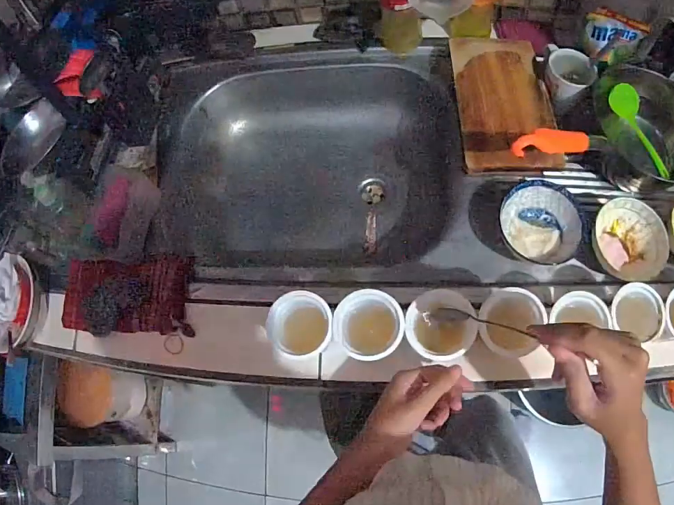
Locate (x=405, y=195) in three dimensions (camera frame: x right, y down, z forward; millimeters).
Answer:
(115, -97, 714)

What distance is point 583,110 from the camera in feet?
1.767

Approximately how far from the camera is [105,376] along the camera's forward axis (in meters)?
1.103

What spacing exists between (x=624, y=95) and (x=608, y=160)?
0.110m

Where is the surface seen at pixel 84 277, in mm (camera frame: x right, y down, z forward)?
(-383, 36, 565)

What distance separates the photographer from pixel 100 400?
1.069 m

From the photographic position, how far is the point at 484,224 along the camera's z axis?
1.764ft

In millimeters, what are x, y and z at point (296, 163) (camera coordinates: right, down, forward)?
(-74, -159, 757)

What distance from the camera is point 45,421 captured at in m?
0.778

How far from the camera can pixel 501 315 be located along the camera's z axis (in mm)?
407

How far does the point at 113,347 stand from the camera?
59.2 centimetres

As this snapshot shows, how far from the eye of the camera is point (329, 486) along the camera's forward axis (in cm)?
34.9

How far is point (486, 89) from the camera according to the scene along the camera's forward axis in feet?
1.779
